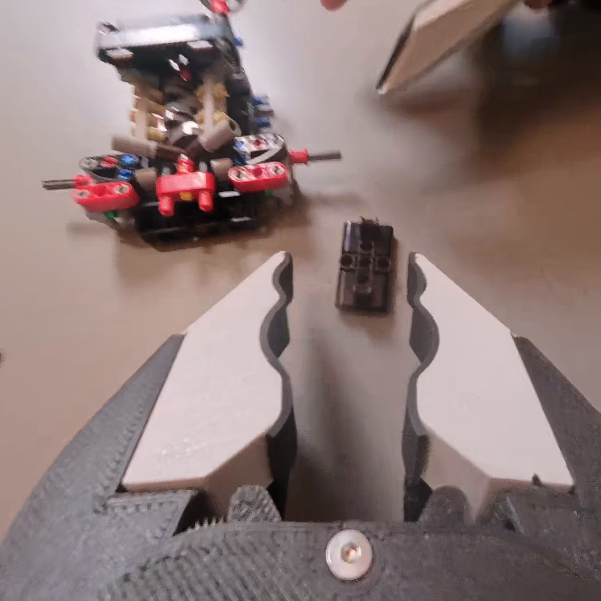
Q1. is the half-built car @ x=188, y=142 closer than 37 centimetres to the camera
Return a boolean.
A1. true

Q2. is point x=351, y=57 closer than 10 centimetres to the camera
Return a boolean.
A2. false

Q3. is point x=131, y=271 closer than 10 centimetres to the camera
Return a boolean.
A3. false

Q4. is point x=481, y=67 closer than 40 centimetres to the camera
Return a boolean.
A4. true

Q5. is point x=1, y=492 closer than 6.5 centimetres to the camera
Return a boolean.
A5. false

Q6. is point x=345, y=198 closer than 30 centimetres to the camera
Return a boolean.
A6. true

